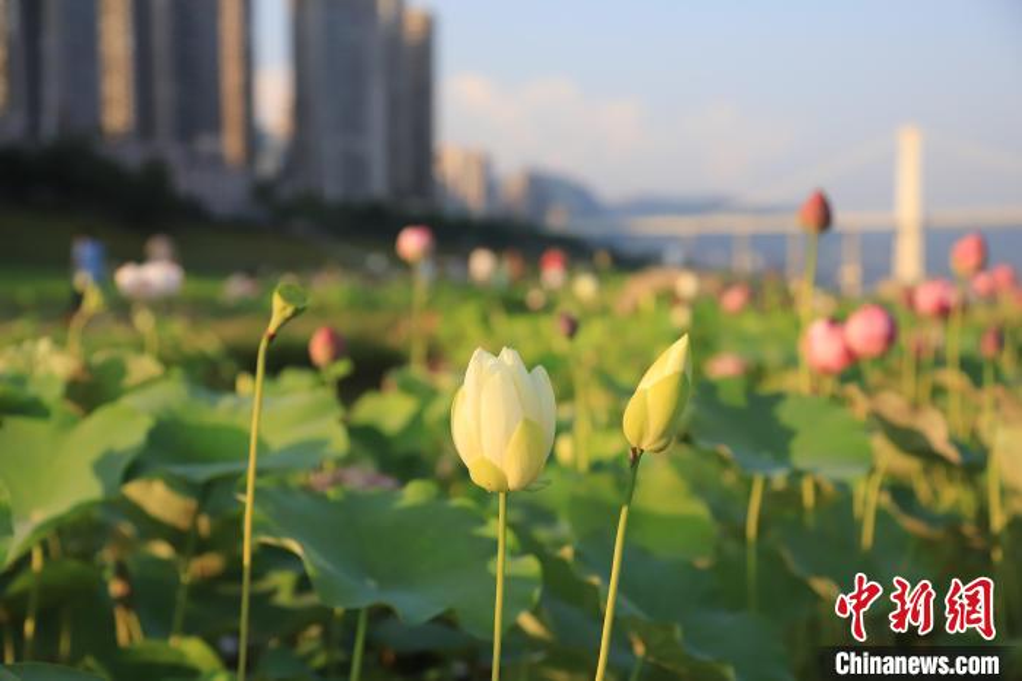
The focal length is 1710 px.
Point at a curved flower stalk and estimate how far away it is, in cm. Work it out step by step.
Location: (812, 230)
Endpoints: (802, 390), (816, 190)
Apparent size = sqrt((816 - 802)^2 + (390 - 190)^2) = 200 px
Actual size ≈ 43.0 cm
Distance from the camera = focal length * actual size / apparent size = 1710 * 43.0 / 200 = 367.6 cm
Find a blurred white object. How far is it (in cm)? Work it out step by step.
Location: (149, 279)
Endpoints: (114, 281), (183, 278)
Apparent size = sqrt((183 - 114)^2 + (281 - 278)^2) = 69 px
Actual size ≈ 17.7 cm
Distance from the camera = focal length * actual size / apparent size = 1710 * 17.7 / 69 = 438.7 cm
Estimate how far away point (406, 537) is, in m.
3.37
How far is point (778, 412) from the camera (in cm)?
355.8
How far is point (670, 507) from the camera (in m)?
3.47
